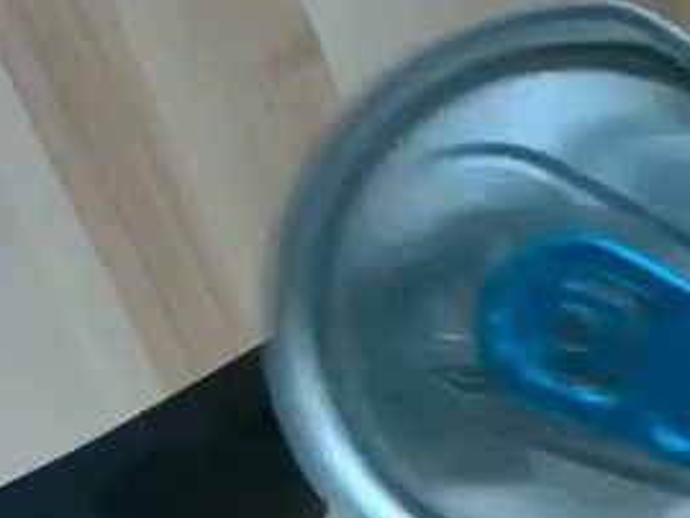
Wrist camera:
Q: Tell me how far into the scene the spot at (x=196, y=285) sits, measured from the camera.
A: Approximately 220 mm
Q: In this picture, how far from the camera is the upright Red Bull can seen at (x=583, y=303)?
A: Approximately 70 mm
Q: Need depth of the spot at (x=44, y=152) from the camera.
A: Approximately 227 mm
